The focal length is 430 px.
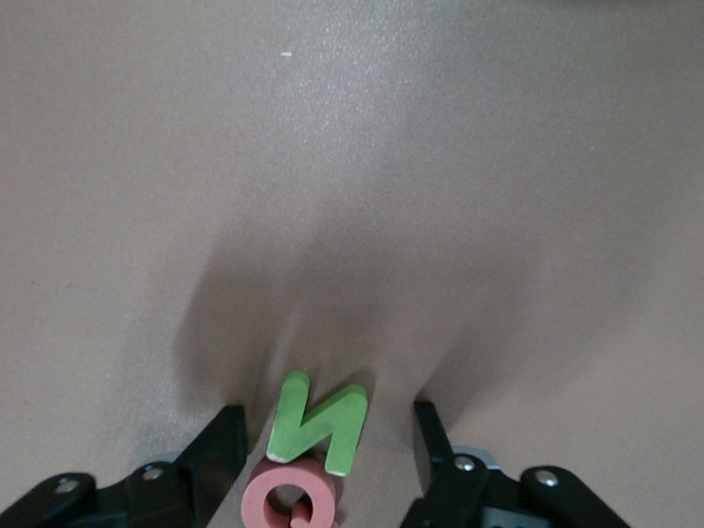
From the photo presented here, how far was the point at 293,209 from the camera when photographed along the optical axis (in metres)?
0.140

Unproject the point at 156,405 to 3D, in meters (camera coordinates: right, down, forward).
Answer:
(-0.070, 0.049, 0.149)

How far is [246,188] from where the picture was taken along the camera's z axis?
139 mm

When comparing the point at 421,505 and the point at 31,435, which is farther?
the point at 31,435

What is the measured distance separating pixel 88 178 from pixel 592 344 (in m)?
0.179

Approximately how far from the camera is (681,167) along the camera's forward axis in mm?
140

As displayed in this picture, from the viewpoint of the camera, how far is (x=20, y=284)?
14.2 cm

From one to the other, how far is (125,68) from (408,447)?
0.158 meters

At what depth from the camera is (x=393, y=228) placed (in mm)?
141

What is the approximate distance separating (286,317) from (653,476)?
148mm

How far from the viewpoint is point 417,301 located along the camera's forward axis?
0.145 m

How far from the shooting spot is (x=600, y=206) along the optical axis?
0.141 m

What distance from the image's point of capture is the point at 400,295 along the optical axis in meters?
0.145

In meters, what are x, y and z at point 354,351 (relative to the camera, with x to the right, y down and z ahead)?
(0.000, 0.030, 0.148)

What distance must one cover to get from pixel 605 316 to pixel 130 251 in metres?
0.164

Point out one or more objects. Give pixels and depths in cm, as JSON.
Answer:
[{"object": "red letter", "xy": [293, 497], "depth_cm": 15.6}]
